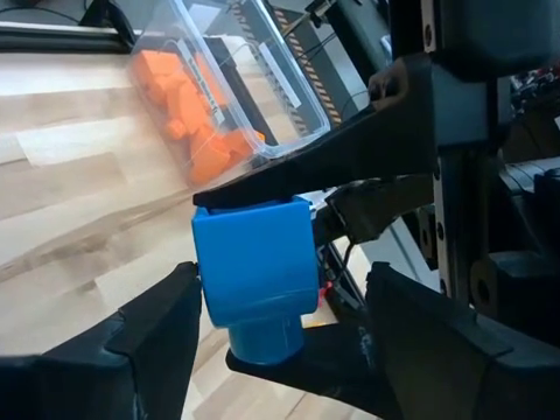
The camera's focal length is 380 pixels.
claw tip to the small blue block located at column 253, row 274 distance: 0.4 in
